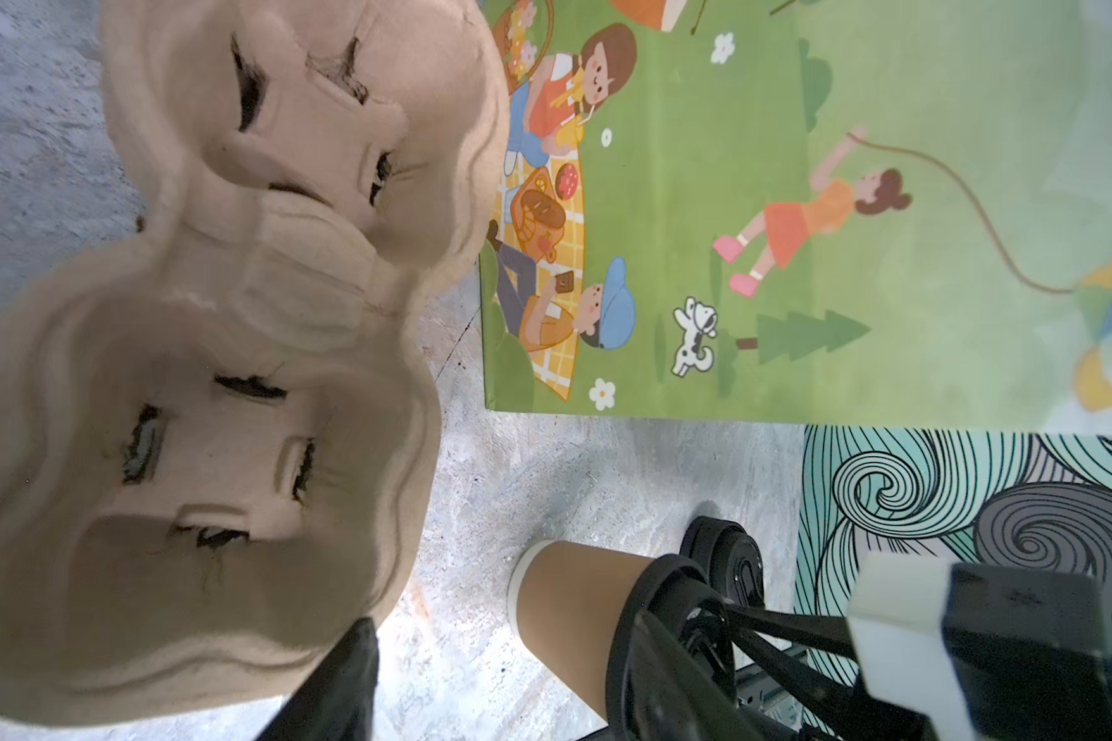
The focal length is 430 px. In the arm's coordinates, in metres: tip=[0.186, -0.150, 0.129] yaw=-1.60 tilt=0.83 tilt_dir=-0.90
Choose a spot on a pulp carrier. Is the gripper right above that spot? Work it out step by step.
Pulp carrier: pixel (171, 460)
Where the gripper would land: (391, 566)
Offset right in the image: about -0.054 m
Offset up in the image: about 0.032 m
Image right, in the arm's axes = (cos(yaw), sin(yaw)) = (cos(-1.60), sin(-1.60)) = (-0.029, -1.000)
Image up, in the arm's axes = (-sin(yaw), cos(yaw)) = (1.000, -0.029)
Move = offset right * image right + offset up * image up = -0.054 * (-0.029, -1.000) + 0.032 * (1.000, -0.029) = (0.034, 0.053) m
Goal = tip + move = (0.186, -0.150) + (0.034, 0.053) = (0.220, -0.097) m
Distance to move = sqrt(0.034^2 + 0.053^2) = 0.063 m
Lined up (within 0.02 m)? 0.063 >= 0.02, so no
